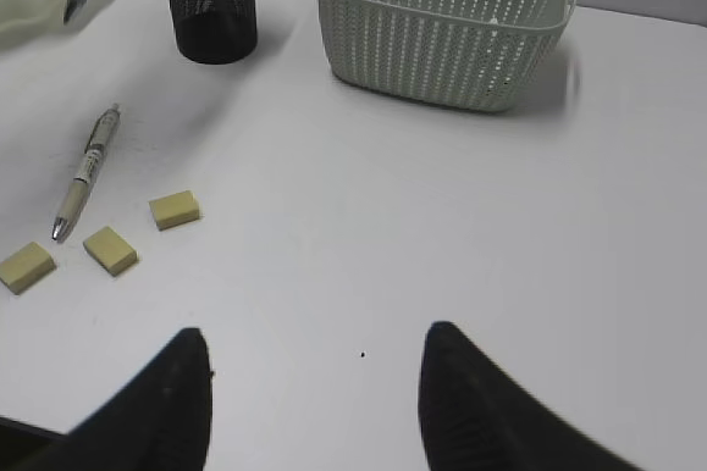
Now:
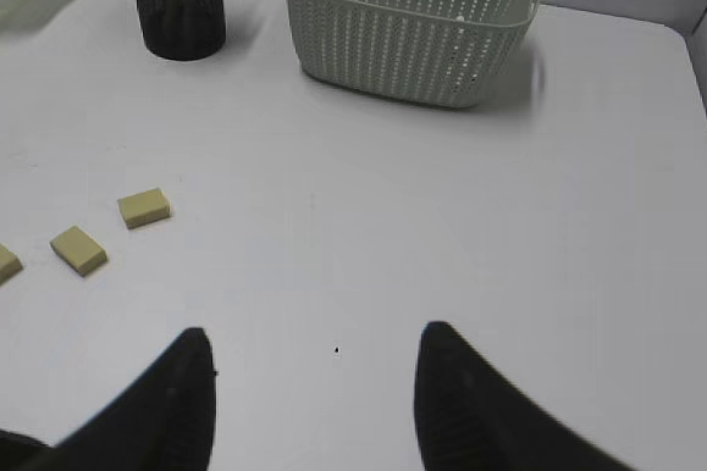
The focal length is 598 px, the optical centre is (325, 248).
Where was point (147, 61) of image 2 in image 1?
[180, 65]
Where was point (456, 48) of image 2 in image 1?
[488, 51]
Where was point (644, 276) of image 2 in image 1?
[680, 286]
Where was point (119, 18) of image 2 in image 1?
[153, 22]
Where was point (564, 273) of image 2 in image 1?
[597, 282]
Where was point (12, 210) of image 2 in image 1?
[47, 210]
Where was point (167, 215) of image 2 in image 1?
[197, 217]
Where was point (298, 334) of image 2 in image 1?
[324, 338]
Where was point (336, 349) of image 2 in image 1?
[362, 354]
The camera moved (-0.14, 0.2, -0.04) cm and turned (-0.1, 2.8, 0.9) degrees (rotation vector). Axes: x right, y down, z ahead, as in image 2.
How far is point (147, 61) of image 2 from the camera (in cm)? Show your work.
Match in image 1: (180, 65)
Lens distortion: small
Corrected for the turn = (180, 65) rotated by (0.1, -2.8, -0.9) degrees = (146, 64)
Shift in y = 64 − 61 = 3 px, too small to triangulate
Estimated depth ≈ 52.9 cm
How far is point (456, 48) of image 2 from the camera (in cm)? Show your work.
Match in image 1: (488, 51)
Lens distortion: small
Corrected for the turn = (488, 51) rotated by (0.1, -2.8, -0.9) degrees = (454, 50)
Shift in x = 454 − 456 = -2 px, too small to triangulate
Estimated depth ≈ 45.9 cm
